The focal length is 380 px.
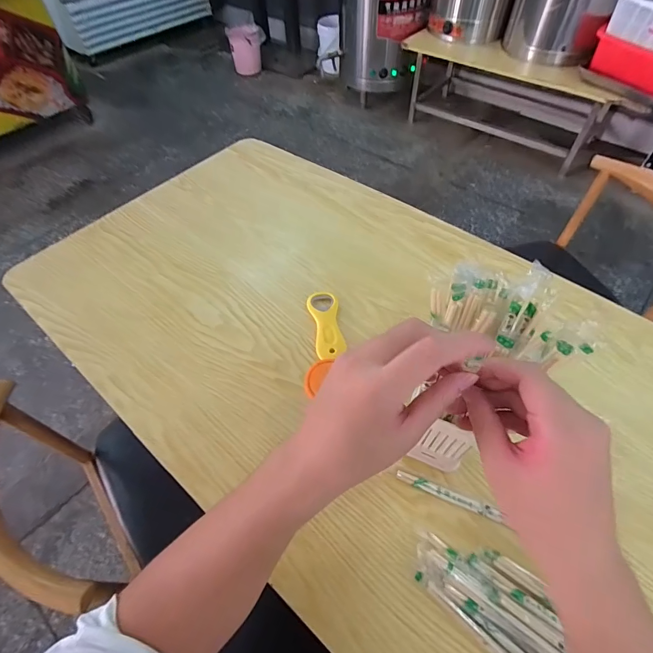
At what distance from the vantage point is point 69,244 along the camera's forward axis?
669 mm

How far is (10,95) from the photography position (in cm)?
178.7

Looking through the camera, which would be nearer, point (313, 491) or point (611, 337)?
point (313, 491)

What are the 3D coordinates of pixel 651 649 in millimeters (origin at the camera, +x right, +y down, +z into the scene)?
(190, 189, 222)

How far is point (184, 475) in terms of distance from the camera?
1.504 ft

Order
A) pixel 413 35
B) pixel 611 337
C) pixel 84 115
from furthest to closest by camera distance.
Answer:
1. pixel 84 115
2. pixel 413 35
3. pixel 611 337

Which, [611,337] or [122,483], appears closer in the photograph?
[611,337]

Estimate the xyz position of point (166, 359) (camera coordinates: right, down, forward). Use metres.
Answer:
(-0.225, 0.046, 0.533)

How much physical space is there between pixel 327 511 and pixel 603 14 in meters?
2.07

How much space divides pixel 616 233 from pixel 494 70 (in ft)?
3.19

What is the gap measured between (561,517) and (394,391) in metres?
0.12

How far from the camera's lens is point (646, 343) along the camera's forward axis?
54.3cm

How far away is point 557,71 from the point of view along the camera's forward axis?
5.638 feet

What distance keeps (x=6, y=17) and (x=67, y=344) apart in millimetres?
2048

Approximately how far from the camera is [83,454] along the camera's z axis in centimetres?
76.0

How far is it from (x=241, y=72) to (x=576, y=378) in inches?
105.84

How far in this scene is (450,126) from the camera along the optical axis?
2.13 meters

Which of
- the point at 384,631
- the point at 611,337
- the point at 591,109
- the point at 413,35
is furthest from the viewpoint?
the point at 413,35

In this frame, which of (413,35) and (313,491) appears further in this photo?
(413,35)

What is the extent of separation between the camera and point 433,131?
6.986ft

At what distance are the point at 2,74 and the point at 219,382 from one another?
2.17 m

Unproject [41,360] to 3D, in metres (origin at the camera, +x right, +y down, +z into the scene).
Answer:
(-1.011, 0.121, 1.341)

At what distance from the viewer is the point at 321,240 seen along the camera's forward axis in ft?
2.21
